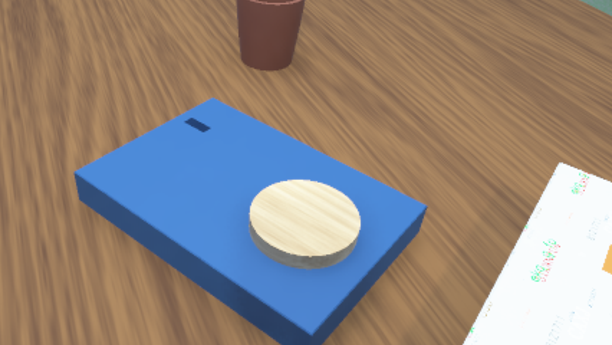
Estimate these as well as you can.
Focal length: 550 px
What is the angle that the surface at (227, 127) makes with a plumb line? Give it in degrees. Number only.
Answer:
90
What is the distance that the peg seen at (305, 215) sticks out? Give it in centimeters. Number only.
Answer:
0.8
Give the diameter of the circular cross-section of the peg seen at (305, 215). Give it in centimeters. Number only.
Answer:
4.7
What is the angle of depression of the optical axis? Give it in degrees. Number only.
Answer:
38
